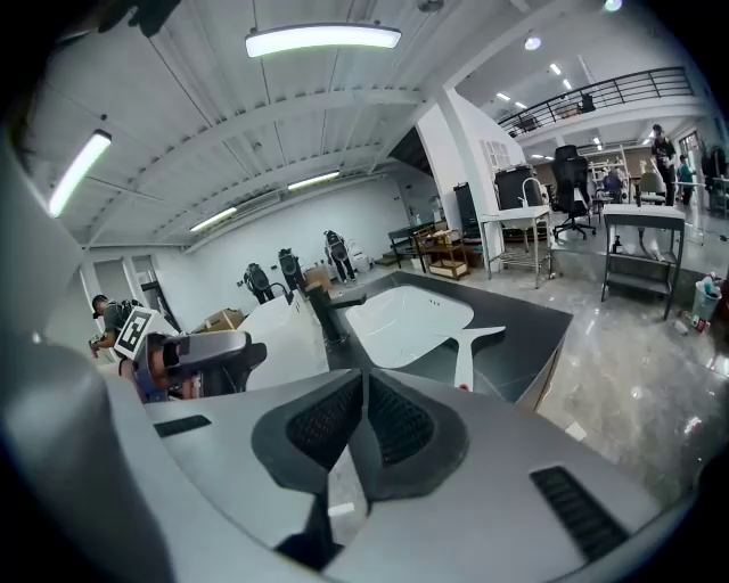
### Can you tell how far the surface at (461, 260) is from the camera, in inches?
Around 96.9 in.

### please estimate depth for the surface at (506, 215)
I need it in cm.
Around 155.9 cm.

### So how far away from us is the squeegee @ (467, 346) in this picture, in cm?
Around 26.5 cm.

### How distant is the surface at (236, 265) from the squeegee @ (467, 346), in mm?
Around 5365 mm.

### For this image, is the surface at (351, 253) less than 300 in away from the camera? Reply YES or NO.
YES.

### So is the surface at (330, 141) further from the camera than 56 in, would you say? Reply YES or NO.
YES.

